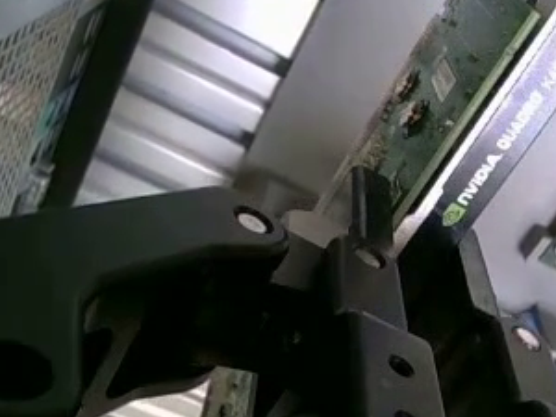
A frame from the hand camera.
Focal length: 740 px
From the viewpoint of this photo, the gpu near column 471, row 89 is 0.129 metres away.
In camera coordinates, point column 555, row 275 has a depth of 0.362 metres.
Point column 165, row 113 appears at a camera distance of 0.352 metres.
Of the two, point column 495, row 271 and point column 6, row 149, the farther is point column 495, row 271.
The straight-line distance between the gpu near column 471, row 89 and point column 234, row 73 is 0.220 metres.
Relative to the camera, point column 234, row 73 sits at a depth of 0.340 metres.
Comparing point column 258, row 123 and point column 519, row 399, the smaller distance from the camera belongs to point column 519, row 399.
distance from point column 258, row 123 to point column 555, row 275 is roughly 0.168 metres
